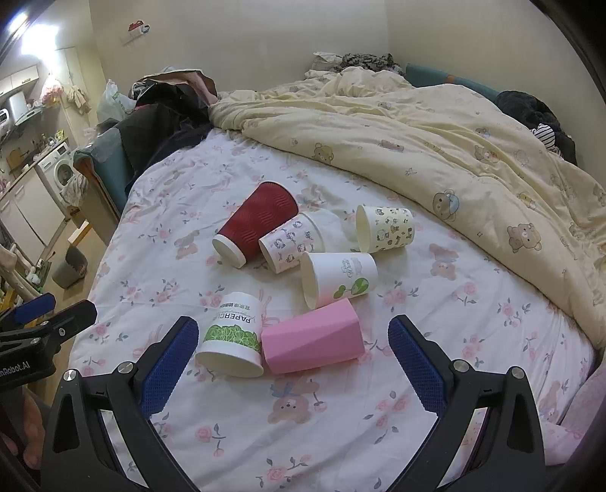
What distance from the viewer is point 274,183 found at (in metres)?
0.35

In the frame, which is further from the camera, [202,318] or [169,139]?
[169,139]

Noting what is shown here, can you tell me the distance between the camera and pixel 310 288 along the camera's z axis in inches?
10.68

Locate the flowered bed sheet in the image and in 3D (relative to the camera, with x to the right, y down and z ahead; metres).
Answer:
(303, 435), at (0.009, 0.177, 0.174)

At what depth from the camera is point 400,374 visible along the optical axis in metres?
0.20

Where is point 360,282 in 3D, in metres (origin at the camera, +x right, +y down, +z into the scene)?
(0.076, 0.035, 0.259)

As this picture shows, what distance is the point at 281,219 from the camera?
346mm

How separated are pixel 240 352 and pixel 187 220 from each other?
32.5cm

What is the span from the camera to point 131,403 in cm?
4.6

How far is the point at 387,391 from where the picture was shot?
0.19 metres

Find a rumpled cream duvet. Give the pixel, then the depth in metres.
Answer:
(436, 151), 0.415 metres

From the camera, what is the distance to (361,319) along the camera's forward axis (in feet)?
0.87

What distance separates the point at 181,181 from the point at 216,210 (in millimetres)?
189

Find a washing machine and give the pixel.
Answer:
(61,170)

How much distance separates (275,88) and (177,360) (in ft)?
4.63

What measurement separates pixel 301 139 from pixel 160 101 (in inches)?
33.50

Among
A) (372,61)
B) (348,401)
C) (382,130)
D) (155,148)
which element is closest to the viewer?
(348,401)

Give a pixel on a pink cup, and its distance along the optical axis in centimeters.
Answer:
(313, 339), 20.4 centimeters

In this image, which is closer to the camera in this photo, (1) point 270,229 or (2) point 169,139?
(1) point 270,229

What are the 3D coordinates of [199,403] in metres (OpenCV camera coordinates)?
(-0.107, 0.172, 0.208)

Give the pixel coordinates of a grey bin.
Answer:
(70, 267)

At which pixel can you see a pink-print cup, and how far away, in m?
(289, 242), 0.294 m

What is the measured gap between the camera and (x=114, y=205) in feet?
1.60
